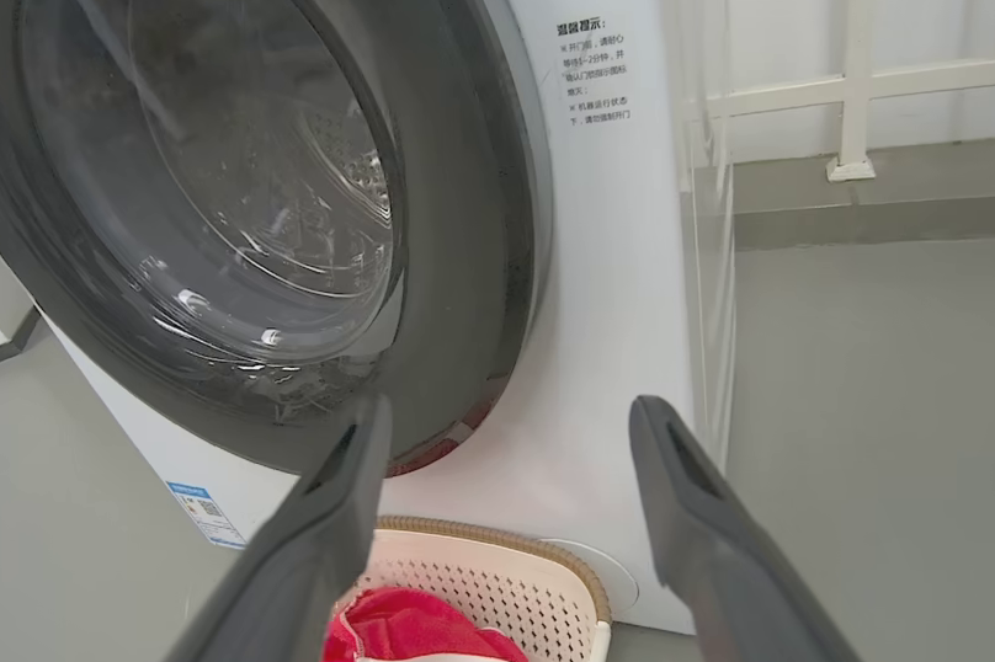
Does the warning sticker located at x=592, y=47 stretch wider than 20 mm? yes
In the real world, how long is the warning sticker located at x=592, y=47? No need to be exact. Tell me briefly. Looks like 48 mm.
